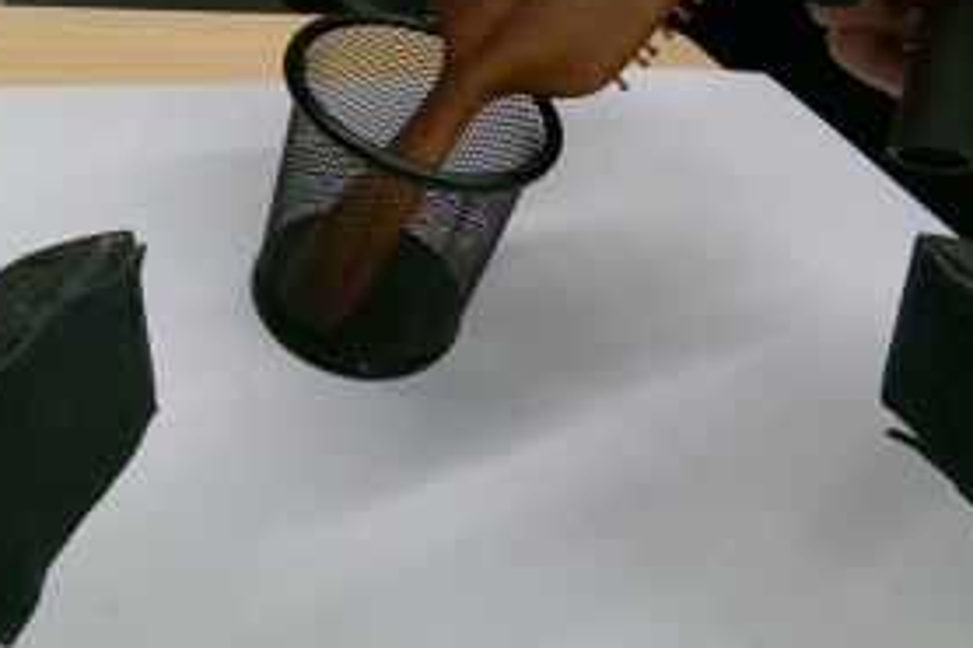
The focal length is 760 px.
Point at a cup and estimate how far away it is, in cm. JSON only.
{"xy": [362, 61], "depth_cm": 25.8}
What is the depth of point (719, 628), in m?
0.25
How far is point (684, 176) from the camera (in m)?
0.45
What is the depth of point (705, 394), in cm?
32.8
